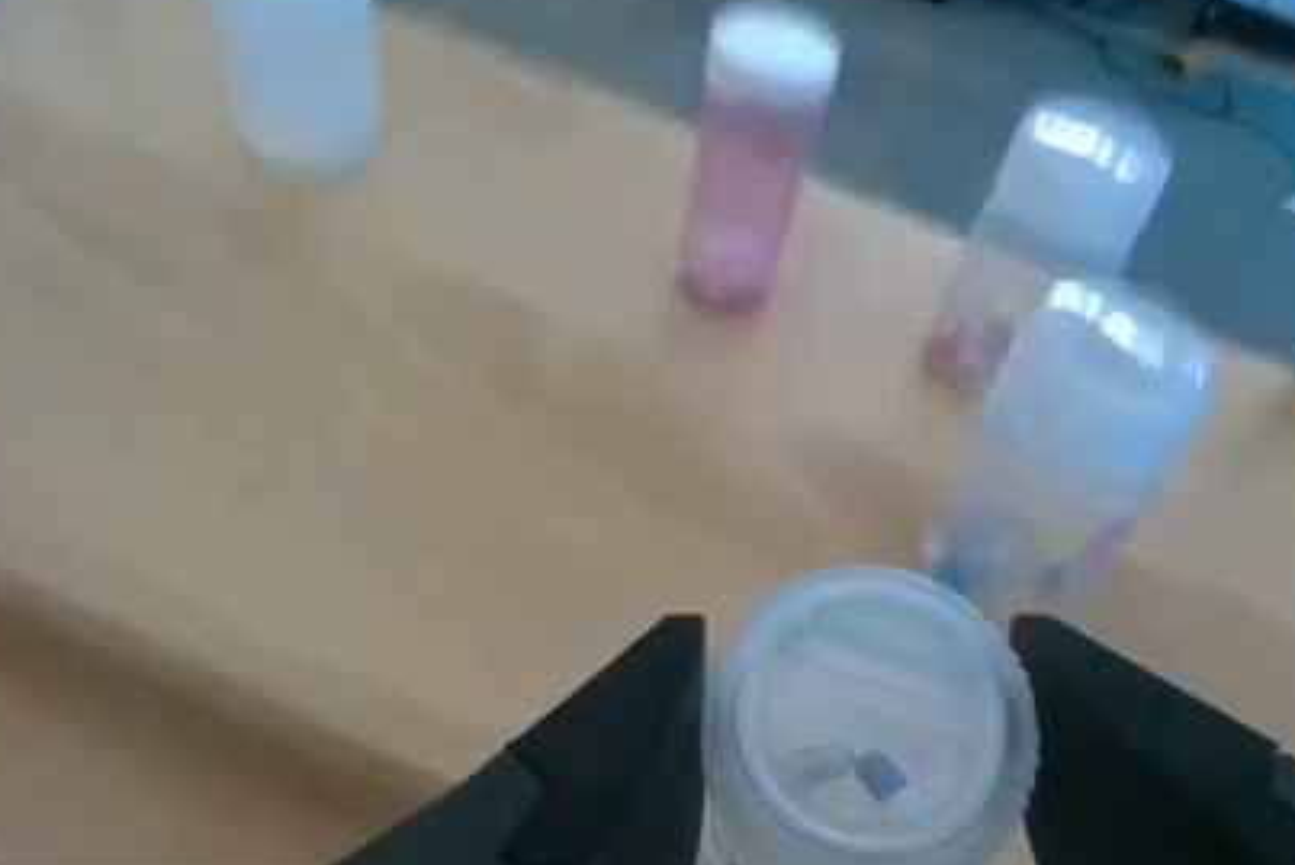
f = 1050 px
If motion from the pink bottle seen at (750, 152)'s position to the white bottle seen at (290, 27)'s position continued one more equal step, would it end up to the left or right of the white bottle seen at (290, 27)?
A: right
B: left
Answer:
B
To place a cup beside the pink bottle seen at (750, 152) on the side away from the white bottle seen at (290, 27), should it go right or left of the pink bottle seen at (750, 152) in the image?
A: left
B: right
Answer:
B
